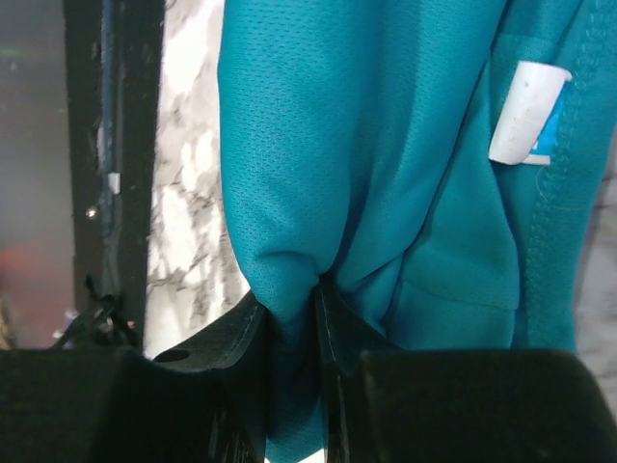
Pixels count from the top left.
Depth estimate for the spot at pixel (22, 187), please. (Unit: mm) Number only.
424
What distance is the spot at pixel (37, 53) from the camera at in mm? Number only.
318
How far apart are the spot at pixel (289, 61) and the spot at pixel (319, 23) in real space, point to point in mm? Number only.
11
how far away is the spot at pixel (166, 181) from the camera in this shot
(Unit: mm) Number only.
236
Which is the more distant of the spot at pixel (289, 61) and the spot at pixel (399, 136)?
spot at pixel (399, 136)
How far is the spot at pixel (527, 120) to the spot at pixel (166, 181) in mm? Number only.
201
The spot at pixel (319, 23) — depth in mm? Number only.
89
